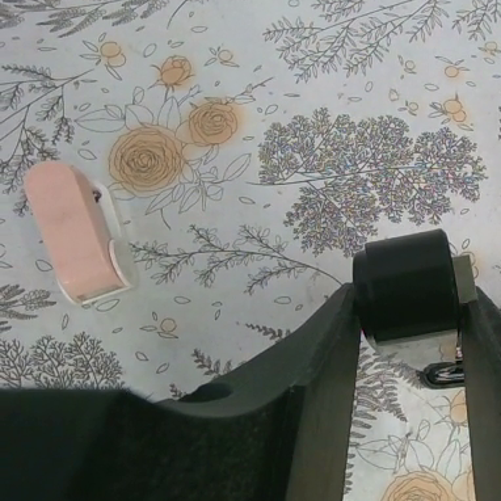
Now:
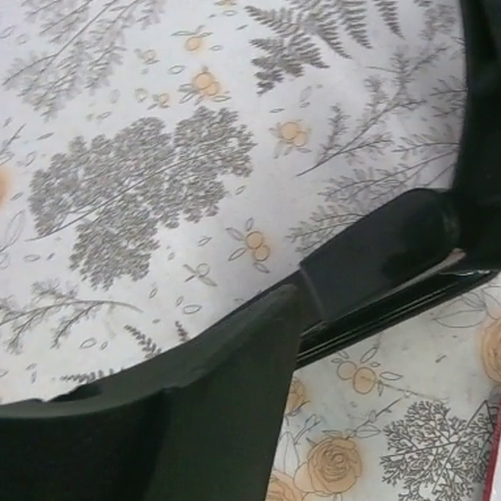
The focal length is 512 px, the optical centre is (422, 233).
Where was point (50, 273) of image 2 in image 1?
[262, 221]
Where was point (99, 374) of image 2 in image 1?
[285, 333]
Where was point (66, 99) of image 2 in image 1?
[321, 70]
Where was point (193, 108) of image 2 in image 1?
[438, 125]
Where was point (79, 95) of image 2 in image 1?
[335, 72]
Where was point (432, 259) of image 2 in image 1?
moved
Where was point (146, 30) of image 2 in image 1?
[412, 43]
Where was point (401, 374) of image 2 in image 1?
out of view
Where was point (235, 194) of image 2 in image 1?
[459, 213]
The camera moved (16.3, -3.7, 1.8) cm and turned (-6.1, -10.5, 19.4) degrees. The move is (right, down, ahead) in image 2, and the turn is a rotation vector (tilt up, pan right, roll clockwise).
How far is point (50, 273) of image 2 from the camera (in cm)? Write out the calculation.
In image 1: (262, 221)
Lens distortion: too large to triangulate
Depth: about 27.5 cm
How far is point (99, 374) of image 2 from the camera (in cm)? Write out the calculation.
In image 1: (285, 333)
Lens distortion: too large to triangulate
Depth: about 26.4 cm
